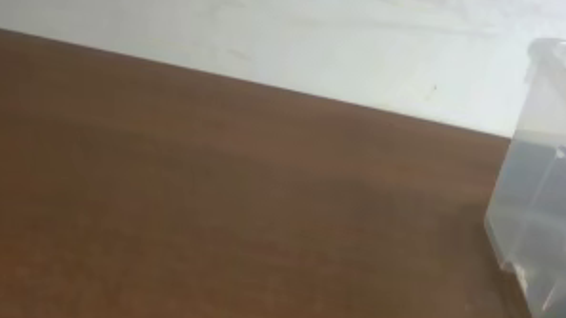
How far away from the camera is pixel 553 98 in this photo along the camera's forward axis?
38.3cm

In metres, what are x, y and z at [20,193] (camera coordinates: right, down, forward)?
(-0.169, 0.022, 0.388)

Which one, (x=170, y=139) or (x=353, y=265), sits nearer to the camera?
(x=353, y=265)

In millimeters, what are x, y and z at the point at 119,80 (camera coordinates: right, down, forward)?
(-150, -71, 563)

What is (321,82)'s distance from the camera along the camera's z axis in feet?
2.043

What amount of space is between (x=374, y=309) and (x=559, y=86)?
172mm

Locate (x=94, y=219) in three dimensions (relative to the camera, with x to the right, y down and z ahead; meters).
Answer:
(-0.118, 0.038, 0.381)

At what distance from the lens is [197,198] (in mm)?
428

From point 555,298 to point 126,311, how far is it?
0.240 meters

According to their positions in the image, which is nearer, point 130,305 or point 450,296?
point 130,305

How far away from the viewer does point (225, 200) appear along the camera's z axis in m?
0.434

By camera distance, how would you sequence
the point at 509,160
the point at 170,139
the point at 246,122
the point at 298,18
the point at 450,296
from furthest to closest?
the point at 298,18
the point at 246,122
the point at 170,139
the point at 509,160
the point at 450,296

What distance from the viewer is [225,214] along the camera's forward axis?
1.377 ft

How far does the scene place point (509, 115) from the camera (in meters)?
0.627

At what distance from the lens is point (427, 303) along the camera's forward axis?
38.2 cm

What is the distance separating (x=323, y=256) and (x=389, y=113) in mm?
267

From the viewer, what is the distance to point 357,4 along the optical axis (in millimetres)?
584

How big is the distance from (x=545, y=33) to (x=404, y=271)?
1.008 feet

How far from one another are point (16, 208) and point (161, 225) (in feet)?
0.295

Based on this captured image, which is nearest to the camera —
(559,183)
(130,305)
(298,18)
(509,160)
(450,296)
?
(130,305)

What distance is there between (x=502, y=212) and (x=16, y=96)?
1.275ft

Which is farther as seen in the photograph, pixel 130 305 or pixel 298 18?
pixel 298 18

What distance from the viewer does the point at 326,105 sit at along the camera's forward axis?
24.13 inches
